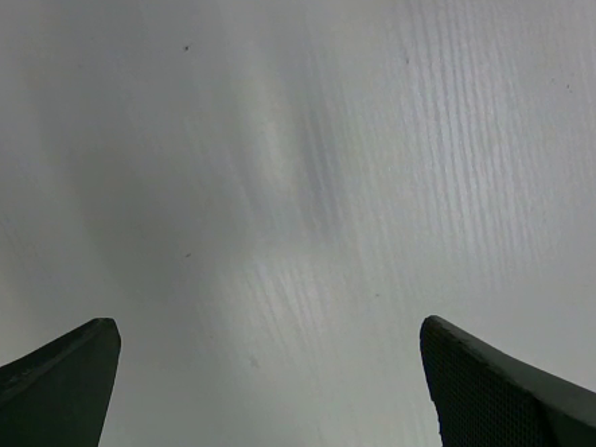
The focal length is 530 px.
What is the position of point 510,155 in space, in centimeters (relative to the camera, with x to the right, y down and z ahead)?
(9.0, -2.8, 23.1)

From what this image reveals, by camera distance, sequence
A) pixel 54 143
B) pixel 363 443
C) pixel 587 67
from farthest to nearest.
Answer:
pixel 363 443 → pixel 587 67 → pixel 54 143

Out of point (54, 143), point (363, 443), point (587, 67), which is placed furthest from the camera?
point (363, 443)

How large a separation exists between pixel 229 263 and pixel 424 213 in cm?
8.6

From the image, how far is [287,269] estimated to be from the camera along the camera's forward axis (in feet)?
0.741

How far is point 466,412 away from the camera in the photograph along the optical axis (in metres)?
0.114

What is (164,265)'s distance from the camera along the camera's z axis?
0.216 m

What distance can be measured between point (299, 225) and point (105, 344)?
0.350 feet

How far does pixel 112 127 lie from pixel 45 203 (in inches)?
1.61

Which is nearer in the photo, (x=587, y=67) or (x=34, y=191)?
(x=34, y=191)

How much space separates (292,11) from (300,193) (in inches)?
2.71

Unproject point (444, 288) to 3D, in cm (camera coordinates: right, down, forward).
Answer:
(6.6, 3.0, 24.1)

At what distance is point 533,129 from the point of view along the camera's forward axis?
230 mm

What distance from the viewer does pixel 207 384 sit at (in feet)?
0.760

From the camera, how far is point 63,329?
0.214 metres

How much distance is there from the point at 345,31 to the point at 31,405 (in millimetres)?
171

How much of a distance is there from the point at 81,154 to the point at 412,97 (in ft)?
0.435

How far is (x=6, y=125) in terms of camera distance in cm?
19.3

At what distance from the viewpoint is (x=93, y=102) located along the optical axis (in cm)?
19.7

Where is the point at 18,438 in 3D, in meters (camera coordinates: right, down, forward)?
(-0.049, 0.038, 0.086)

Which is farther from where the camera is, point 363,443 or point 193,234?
point 363,443

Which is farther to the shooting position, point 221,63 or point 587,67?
point 587,67

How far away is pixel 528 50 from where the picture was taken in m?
0.222
